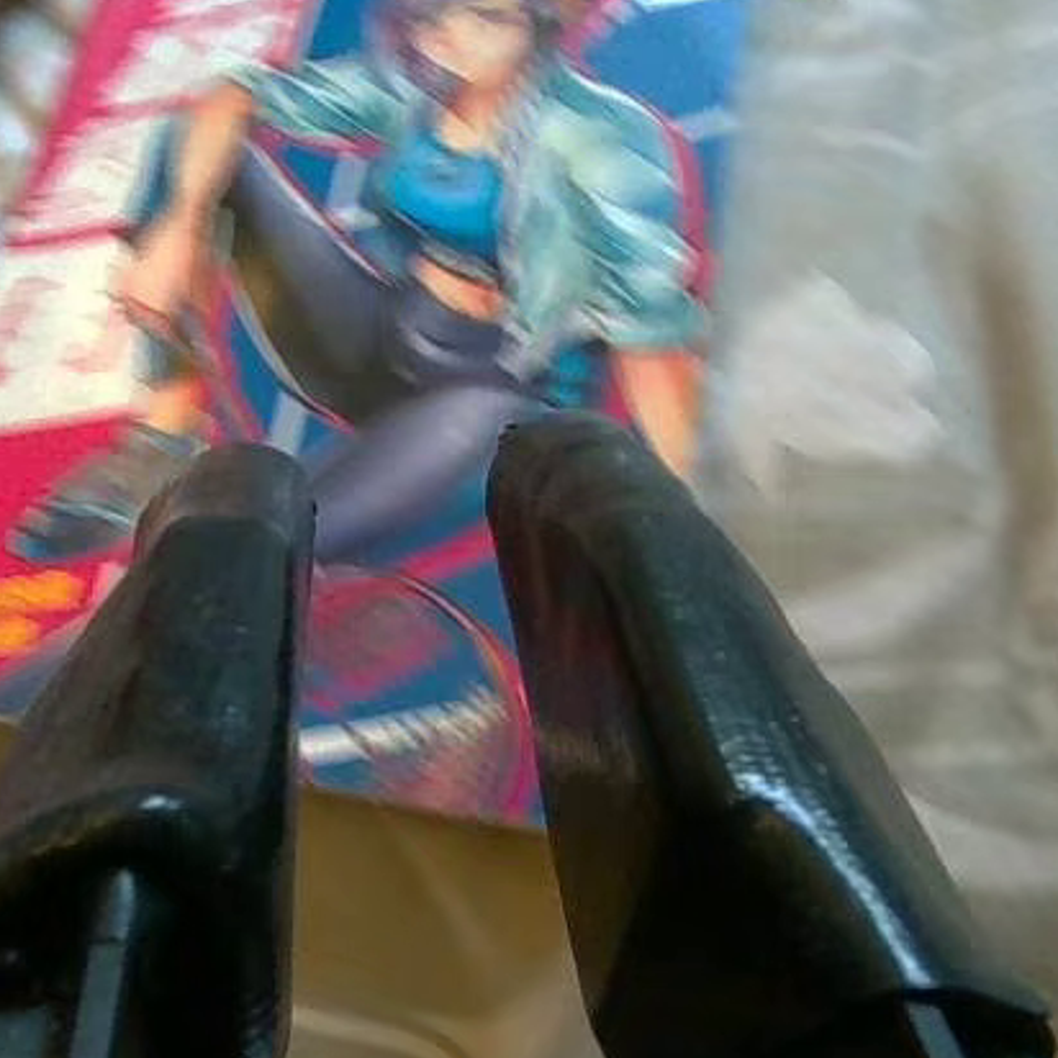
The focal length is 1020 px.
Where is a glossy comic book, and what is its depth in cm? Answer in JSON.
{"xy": [353, 216], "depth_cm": 20.6}
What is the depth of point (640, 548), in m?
0.070
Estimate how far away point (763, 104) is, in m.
0.214
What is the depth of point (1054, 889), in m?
0.168
